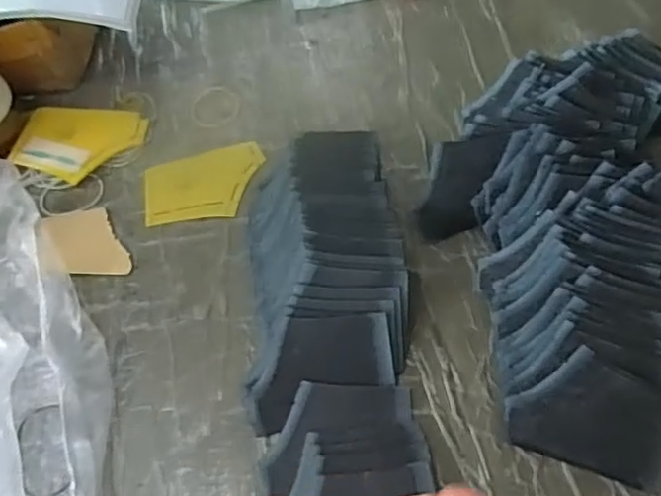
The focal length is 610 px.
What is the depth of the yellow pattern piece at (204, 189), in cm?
55.3
